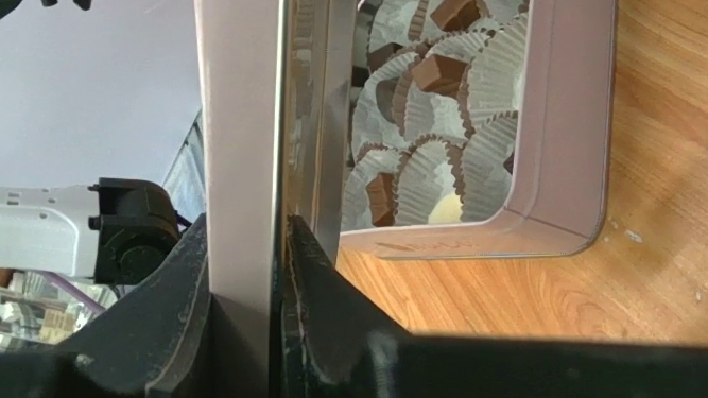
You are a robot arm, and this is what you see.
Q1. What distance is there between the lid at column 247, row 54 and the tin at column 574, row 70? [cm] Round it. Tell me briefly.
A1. 28 centimetres or so.

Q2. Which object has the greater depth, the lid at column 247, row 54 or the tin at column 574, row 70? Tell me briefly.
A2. It would be the tin.

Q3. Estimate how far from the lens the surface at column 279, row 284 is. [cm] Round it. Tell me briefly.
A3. That's 10 centimetres.

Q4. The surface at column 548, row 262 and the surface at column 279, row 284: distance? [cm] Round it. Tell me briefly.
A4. Estimated: 28 centimetres.

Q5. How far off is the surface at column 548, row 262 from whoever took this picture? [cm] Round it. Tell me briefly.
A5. Its depth is about 36 centimetres.

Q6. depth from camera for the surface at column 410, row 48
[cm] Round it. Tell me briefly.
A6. Its depth is about 45 centimetres.

